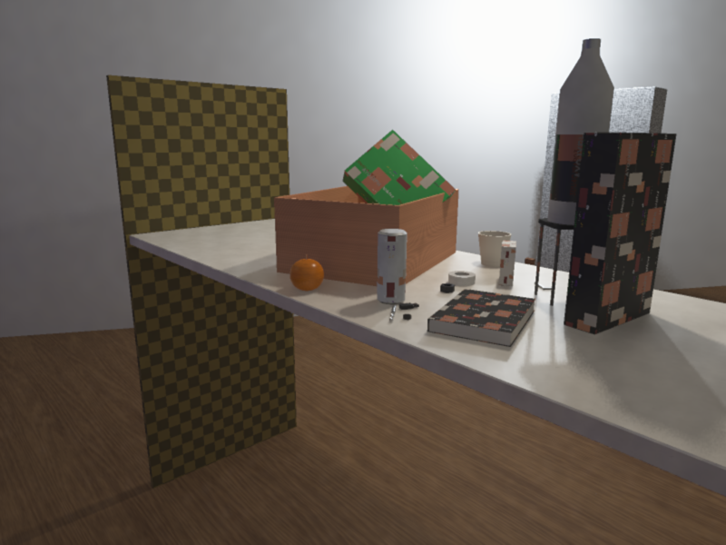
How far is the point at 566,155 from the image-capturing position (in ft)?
2.976

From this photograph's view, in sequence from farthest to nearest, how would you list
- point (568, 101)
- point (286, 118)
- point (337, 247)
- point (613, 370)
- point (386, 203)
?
point (286, 118) > point (386, 203) > point (337, 247) > point (568, 101) > point (613, 370)

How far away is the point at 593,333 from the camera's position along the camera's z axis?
2.700ft

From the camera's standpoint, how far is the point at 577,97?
0.878 meters

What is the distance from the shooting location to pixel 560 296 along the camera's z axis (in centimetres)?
102.1

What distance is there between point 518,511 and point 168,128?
1.698 metres

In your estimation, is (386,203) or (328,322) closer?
(328,322)

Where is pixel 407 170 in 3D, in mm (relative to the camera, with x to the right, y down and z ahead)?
(109, -248, 1268)

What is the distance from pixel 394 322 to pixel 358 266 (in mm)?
247

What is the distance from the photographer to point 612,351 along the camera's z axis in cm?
75.9

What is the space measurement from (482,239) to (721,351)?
57.8cm

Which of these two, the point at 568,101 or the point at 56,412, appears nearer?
the point at 568,101

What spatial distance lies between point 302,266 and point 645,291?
0.617 m

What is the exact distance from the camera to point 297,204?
1128mm

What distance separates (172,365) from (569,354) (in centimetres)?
145.0

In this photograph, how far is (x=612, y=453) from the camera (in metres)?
2.076

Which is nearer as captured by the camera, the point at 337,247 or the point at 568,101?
the point at 568,101

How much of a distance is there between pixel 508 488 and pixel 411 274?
114.5cm

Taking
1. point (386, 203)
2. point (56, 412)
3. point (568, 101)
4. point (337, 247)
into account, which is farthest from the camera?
point (56, 412)

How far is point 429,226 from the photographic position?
3.918 feet

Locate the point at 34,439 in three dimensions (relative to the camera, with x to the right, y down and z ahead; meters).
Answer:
(-1.353, 0.687, 2.153)

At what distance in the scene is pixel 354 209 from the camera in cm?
106.8

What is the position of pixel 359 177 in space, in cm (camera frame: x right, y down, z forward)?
(-0.8, -22.7, 124.7)
